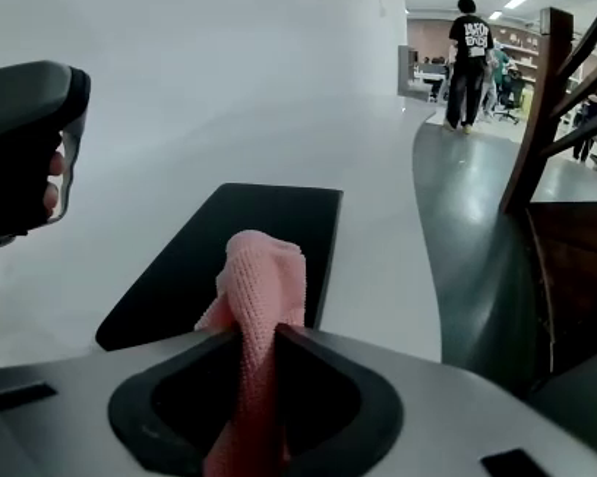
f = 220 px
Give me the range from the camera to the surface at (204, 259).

around 19 centimetres

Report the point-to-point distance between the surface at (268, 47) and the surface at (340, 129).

around 53 centimetres

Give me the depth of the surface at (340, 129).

around 45 centimetres

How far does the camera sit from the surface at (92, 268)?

around 19 centimetres

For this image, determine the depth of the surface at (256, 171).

around 32 centimetres

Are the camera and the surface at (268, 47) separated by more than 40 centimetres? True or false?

true

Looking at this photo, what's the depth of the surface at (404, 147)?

around 37 centimetres

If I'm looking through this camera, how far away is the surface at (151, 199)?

around 29 centimetres

